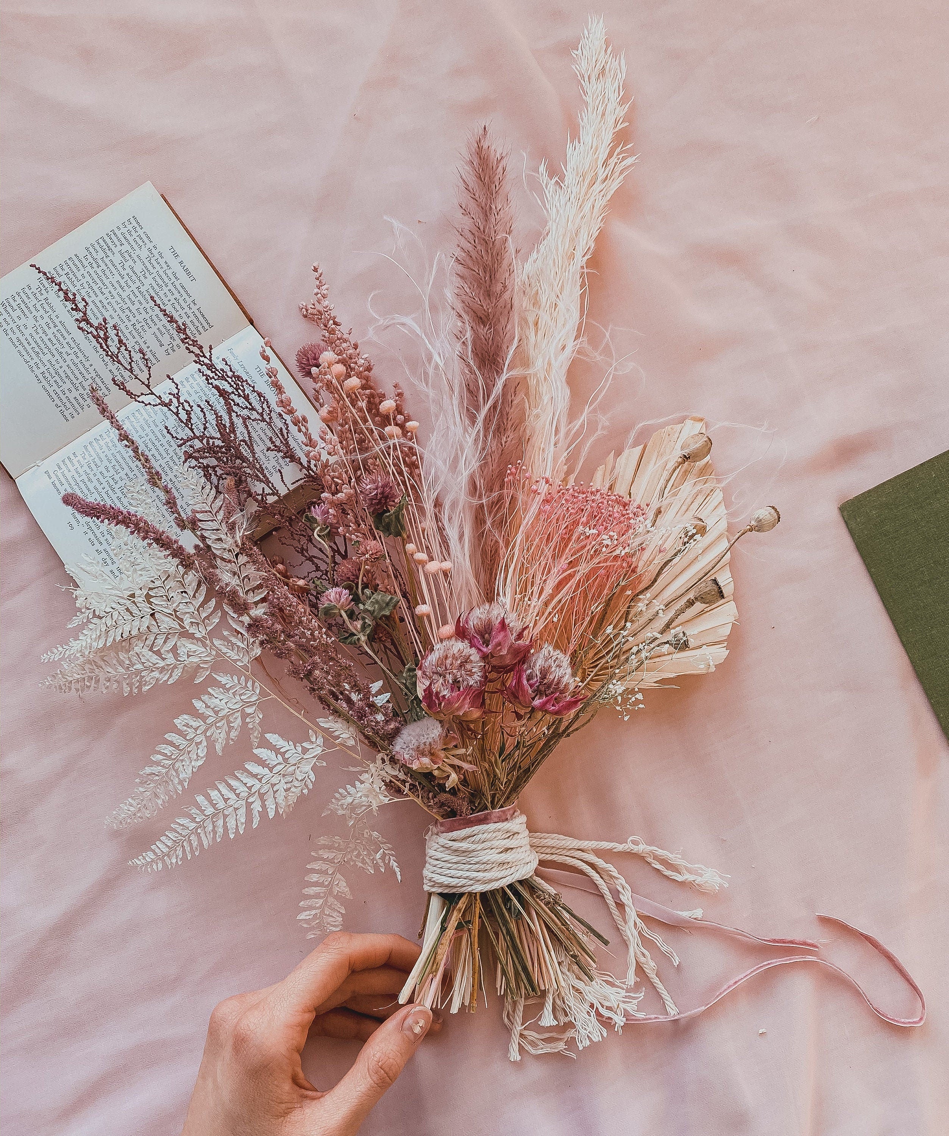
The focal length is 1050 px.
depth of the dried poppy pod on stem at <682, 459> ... 62 centimetres
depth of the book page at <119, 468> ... 66 centimetres
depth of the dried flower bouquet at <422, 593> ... 58 centimetres
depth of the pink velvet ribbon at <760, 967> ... 63 centimetres
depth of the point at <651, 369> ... 67 centimetres
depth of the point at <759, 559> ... 66 centimetres
